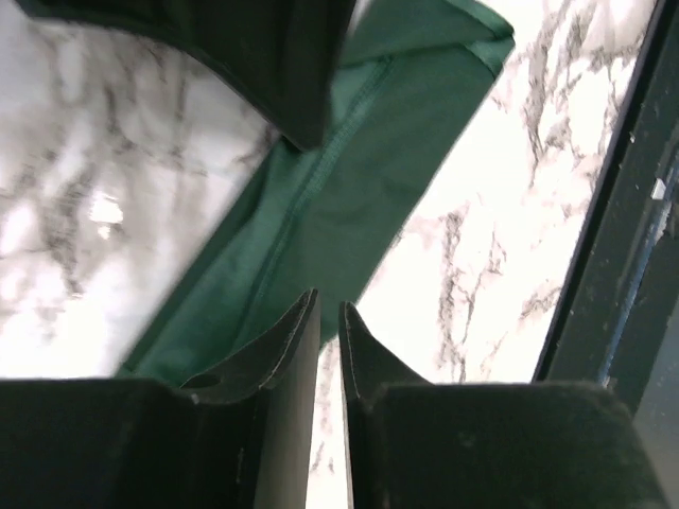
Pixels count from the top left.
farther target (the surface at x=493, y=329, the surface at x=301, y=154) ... The surface at x=493, y=329
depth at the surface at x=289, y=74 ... 0.157 m
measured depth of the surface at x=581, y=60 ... 0.273 m
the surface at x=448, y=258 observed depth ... 0.255 m
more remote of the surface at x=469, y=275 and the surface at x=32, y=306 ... The surface at x=469, y=275
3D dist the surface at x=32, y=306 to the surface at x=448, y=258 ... 0.213 m
